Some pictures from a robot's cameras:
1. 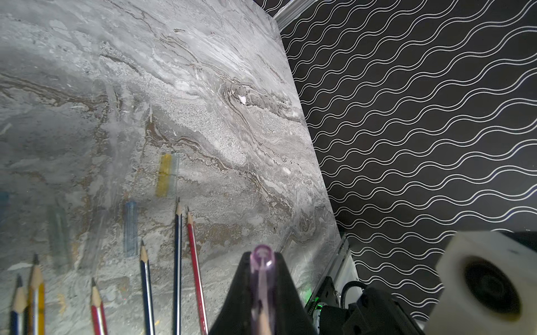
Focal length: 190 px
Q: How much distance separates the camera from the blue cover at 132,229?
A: It's 17.8 centimetres away.
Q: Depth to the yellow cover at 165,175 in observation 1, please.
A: 21.3 centimetres or so.
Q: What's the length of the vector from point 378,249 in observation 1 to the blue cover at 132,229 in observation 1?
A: Looks like 61.3 centimetres.
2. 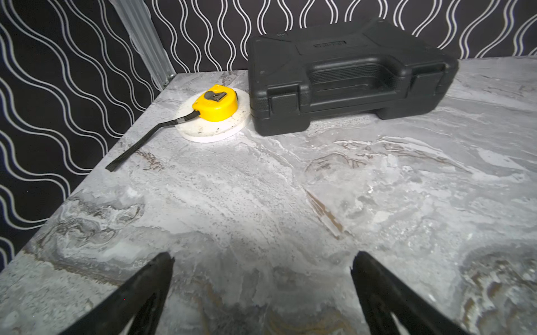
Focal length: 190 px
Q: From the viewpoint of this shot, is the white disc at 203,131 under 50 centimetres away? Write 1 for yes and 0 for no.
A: 1
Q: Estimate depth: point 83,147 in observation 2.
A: I'd estimate 28.0 centimetres.
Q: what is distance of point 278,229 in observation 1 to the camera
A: 34.5 centimetres, roughly.
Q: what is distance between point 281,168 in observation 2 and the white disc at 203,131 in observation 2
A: About 12.1 centimetres apart.
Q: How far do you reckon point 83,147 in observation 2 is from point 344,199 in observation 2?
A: They're about 36.5 centimetres apart.
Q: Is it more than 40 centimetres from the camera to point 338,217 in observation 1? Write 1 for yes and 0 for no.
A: 1
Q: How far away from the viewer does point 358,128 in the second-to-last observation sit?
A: It's about 54.7 centimetres away.
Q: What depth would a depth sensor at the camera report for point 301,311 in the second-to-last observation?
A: I'd say 6.0 centimetres.
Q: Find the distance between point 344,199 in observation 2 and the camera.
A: Estimated at 17.4 centimetres.
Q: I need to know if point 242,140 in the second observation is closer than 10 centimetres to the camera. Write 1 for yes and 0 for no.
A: 0
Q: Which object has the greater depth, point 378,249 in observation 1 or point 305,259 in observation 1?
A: Point 378,249 in observation 1, by depth.
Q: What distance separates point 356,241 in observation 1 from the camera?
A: Depth: 57.8 centimetres.
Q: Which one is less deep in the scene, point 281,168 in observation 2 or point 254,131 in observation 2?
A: The closer one is point 281,168 in observation 2.
